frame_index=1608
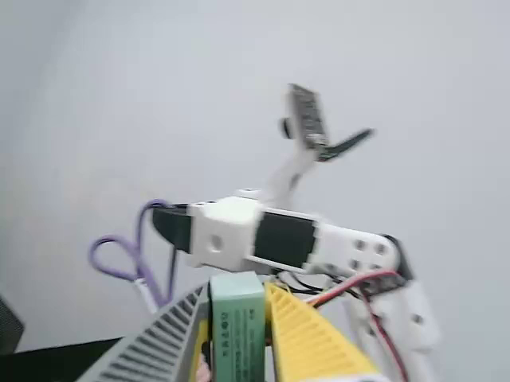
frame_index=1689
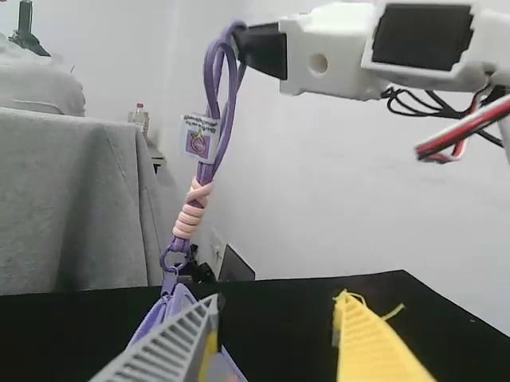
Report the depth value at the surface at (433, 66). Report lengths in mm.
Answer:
156 millimetres
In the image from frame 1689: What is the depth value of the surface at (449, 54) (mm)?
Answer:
152 millimetres
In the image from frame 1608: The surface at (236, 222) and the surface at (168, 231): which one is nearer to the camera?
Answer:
the surface at (236, 222)
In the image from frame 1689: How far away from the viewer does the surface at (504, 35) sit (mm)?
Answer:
145 millimetres
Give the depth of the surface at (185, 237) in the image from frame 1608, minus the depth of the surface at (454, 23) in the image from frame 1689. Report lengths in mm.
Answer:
101 millimetres
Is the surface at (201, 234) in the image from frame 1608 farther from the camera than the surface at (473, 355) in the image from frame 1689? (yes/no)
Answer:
no
